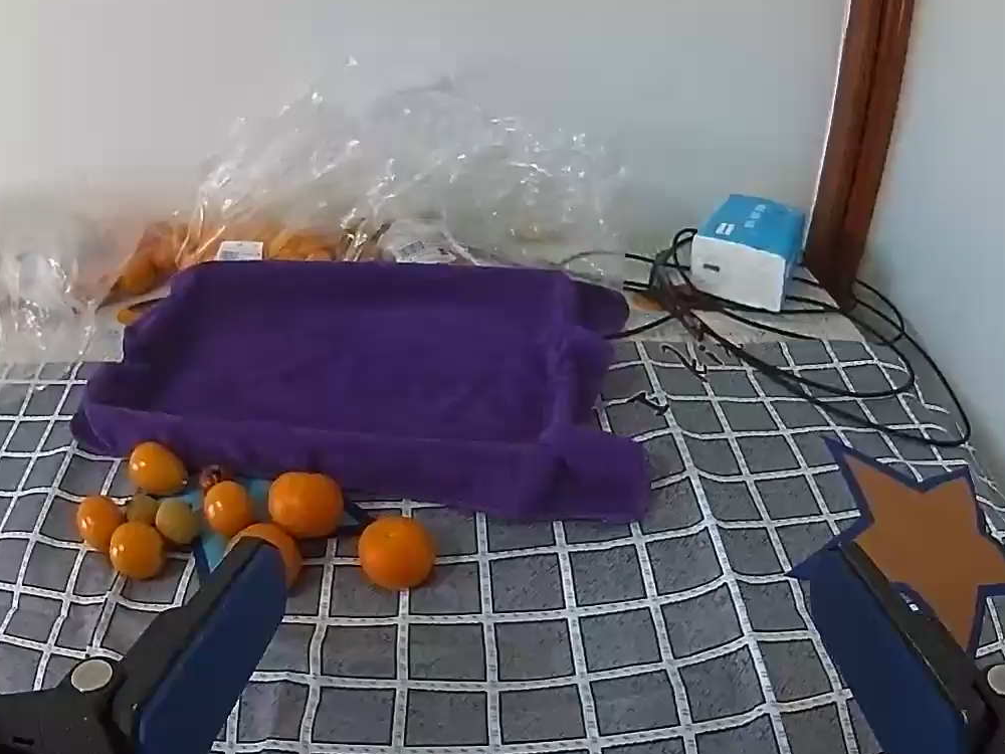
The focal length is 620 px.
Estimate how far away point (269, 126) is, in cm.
51.2
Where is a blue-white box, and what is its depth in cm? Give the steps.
Position in the image: (746, 246)
Edge pixels: (697, 232), (795, 265)
Apparent size = √((795 - 697)² + (265 - 232)²) = 103 px
Actual size ≈ 9.2 cm
Distance from the camera = focal length × actual size / apparent size = 620 × 9.2 / 103 = 55.4 cm
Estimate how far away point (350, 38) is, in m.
0.521
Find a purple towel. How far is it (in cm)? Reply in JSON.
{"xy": [438, 383], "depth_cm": 42.8}
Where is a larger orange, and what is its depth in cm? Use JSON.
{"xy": [394, 546], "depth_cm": 29.5}
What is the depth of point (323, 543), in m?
0.320
